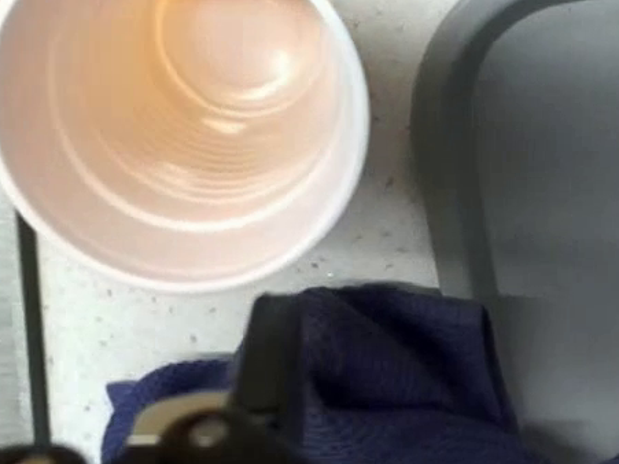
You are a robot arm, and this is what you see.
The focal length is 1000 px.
The spot at 249,89 — depth? Use m. Roughly is fine. Just the number.
Answer: 0.36
The spot at 398,81 — depth? Use m. Roughly is fine. Just the number.
Answer: 0.35
The spot at 412,345 — depth? Use m. Roughly is fine. Just the number.
Answer: 0.35
The spot at 356,321 — depth? Use m. Roughly is fine. Just the number.
Answer: 0.33
The spot at 190,177 — depth? Use m. Roughly is fine. Just the number.
Answer: 0.31
